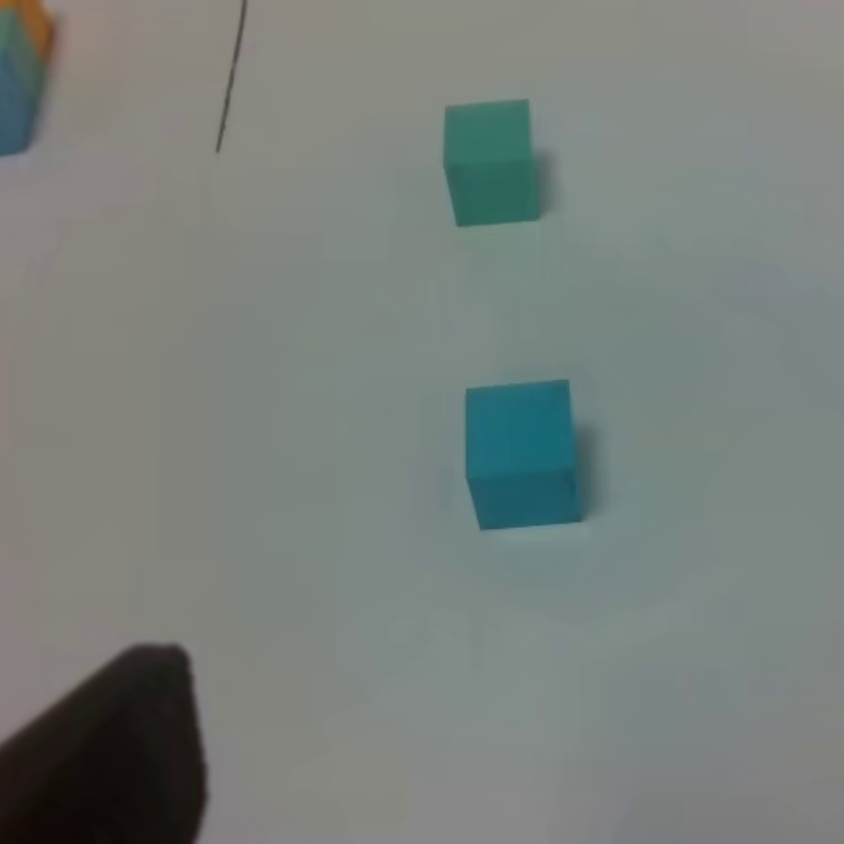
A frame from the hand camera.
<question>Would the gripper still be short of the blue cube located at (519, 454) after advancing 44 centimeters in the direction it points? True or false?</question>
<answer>false</answer>
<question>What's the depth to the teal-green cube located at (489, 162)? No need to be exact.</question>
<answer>approximately 48 centimeters</answer>
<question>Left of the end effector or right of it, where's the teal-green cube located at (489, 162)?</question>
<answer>left</answer>
